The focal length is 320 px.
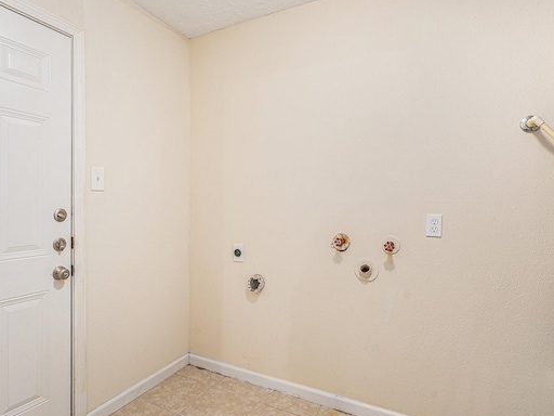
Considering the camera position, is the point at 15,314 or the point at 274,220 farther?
the point at 274,220

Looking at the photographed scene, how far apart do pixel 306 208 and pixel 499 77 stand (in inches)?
43.7

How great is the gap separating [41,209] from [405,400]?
2065 mm

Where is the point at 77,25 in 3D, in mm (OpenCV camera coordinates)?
(-1000, -911, 1549)

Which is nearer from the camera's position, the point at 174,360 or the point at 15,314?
the point at 15,314

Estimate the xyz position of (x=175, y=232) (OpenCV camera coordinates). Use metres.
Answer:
(-0.72, 0.17, 2.23)

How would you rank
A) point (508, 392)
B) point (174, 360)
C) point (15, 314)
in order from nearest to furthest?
point (15, 314) < point (508, 392) < point (174, 360)

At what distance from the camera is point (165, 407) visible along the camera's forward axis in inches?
72.2

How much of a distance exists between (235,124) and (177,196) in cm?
64

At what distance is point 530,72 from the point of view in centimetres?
155

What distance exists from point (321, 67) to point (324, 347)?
1638 mm

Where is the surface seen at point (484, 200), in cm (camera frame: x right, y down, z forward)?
(97, -3, 162)

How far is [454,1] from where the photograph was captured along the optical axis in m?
1.65

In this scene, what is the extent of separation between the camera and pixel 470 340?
1650 millimetres

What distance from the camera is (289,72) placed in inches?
78.5

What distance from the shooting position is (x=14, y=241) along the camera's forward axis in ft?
4.38

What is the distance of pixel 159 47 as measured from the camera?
2050mm

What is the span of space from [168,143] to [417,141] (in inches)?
59.4

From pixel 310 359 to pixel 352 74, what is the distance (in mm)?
1678

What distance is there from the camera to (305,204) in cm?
197

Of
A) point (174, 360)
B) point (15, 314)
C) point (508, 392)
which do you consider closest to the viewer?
point (15, 314)

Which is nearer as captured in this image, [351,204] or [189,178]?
[351,204]

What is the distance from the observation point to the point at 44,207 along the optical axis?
1.44m
